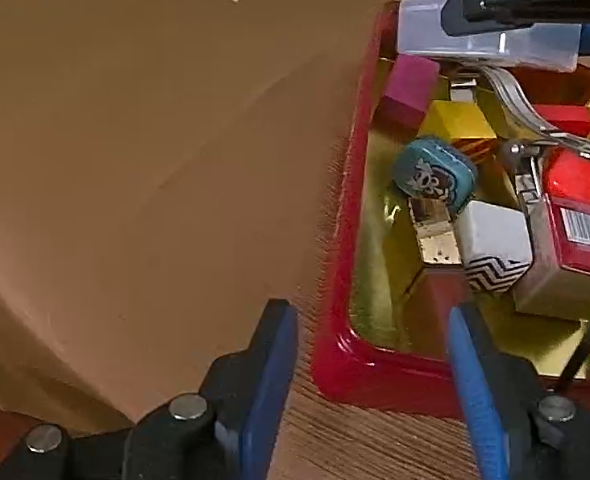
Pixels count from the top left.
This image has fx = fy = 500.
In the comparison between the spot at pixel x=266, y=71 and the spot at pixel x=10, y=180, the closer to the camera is the spot at pixel x=10, y=180.
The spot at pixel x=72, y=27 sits 0.314 metres from the camera.
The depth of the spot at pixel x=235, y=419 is 0.080 metres.
